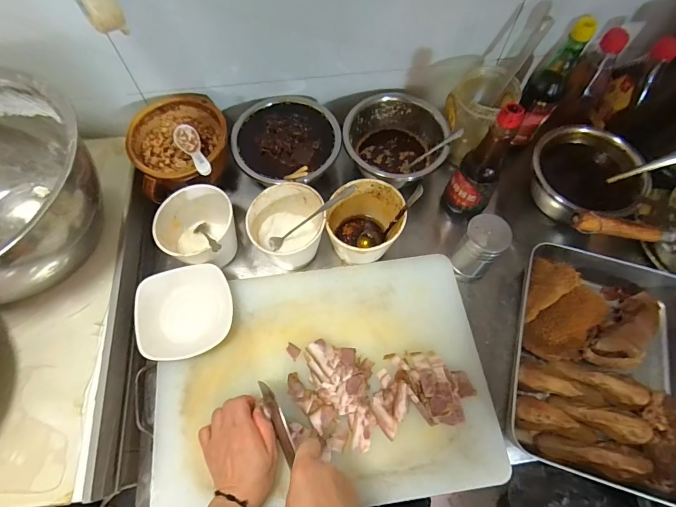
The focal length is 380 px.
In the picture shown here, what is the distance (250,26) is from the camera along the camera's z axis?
2.075 ft

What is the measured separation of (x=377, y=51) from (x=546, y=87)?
0.286 metres

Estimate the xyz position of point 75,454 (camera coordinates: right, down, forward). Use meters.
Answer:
(-0.305, 0.233, 0.440)

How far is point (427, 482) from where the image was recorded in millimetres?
471

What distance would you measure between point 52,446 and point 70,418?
0.033 meters

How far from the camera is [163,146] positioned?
0.619m

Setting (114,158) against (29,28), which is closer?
(29,28)

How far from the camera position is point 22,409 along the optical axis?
1.507 ft

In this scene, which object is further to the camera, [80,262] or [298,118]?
[298,118]

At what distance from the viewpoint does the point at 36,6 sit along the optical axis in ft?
1.577

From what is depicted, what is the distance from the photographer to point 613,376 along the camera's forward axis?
1.682ft

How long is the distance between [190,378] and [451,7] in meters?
0.683

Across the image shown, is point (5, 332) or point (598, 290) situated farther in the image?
point (598, 290)

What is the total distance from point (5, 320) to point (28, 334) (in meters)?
0.039

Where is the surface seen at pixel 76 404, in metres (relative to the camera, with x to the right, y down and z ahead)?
(-0.316, 0.182, 0.459)

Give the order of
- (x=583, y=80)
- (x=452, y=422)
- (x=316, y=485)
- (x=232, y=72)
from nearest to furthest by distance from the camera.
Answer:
1. (x=316, y=485)
2. (x=452, y=422)
3. (x=583, y=80)
4. (x=232, y=72)

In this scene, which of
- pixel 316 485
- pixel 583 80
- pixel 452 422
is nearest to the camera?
pixel 316 485

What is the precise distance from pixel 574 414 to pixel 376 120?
542 mm

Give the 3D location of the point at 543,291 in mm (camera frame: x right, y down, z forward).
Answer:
(294, 54, 545)

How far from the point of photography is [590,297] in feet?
1.793

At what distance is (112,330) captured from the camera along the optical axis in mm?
501

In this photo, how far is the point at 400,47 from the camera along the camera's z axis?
66.5cm

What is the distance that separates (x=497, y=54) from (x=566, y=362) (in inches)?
19.39
